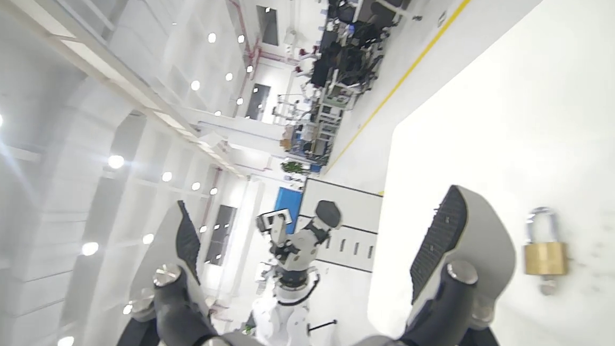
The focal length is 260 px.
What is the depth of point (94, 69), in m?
3.24
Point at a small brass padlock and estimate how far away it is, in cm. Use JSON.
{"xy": [545, 258], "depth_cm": 25.9}
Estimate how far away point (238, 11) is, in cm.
667.2
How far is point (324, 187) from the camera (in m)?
2.39
